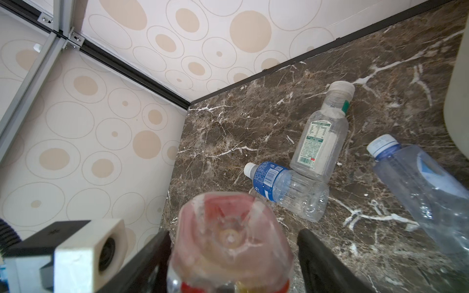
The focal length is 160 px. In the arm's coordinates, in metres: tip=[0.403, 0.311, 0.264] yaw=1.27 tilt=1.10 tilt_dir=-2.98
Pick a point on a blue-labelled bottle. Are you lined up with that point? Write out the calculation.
Blue-labelled bottle: pixel (300, 193)
Going straight down, the gripper lands at: (335, 233)
Offset right in the picture ≈ -0.021 m
Offset up in the picture ≈ 0.052 m
Picture right, in the arm's axes = (cos(yaw), sin(yaw)) = (cos(1.27), sin(1.27)) = (0.296, 0.955)
Picture up, in the arm's axes = (-sin(yaw), cos(yaw)) = (-0.955, 0.296)
Move = offset right × picture right + offset up × picture up = -0.021 × (0.296, 0.955) + 0.052 × (-0.955, 0.296) = (-0.056, -0.005) m
Target = tip + move = (0.403, 0.311) + (-0.056, -0.005) = (0.347, 0.306) m
Distance to move = √((-0.056)² + (-0.005)²) = 0.056 m
Lined up (within 0.02 m)? 0.056 ≥ 0.02, so no
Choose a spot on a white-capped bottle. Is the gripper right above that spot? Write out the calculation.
White-capped bottle: pixel (315, 158)
Going straight down, the gripper lands at: (335, 233)
Offset right in the picture ≈ 0.011 m (measured parallel to the ground, though from here the point appears left of the landing spot)
Offset up in the picture ≈ 0.099 m
Picture right, in the arm's axes = (cos(yaw), sin(yaw)) = (cos(1.27), sin(1.27)) = (0.296, 0.955)
Picture up, in the arm's axes = (-sin(yaw), cos(yaw)) = (-0.955, 0.296)
Move = offset right × picture right + offset up × picture up = 0.011 × (0.296, 0.955) + 0.099 × (-0.955, 0.296) = (-0.091, 0.040) m
Target = tip + move = (0.403, 0.311) + (-0.091, 0.040) = (0.312, 0.351) m
Distance to move = √((-0.091)² + 0.040²) = 0.099 m
Lined up (within 0.02 m)? 0.099 ≥ 0.02, so no
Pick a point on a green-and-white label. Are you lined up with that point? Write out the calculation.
Green-and-white label: pixel (320, 126)
Going straight down, the gripper lands at: (335, 233)
Offset right in the picture ≈ 0.029 m (measured parallel to the ground, though from here the point appears left of the landing spot)
Offset up in the picture ≈ 0.146 m
Picture right, in the arm's axes = (cos(yaw), sin(yaw)) = (cos(1.27), sin(1.27)) = (0.296, 0.955)
Picture up, in the arm's axes = (-sin(yaw), cos(yaw)) = (-0.955, 0.296)
Move = offset right × picture right + offset up × picture up = 0.029 × (0.296, 0.955) + 0.146 × (-0.955, 0.296) = (-0.131, 0.071) m
Target = tip + move = (0.403, 0.311) + (-0.131, 0.071) = (0.272, 0.382) m
Distance to move = √((-0.131)² + 0.071²) = 0.149 m
Lined up (within 0.02 m)? 0.149 ≥ 0.02, so no
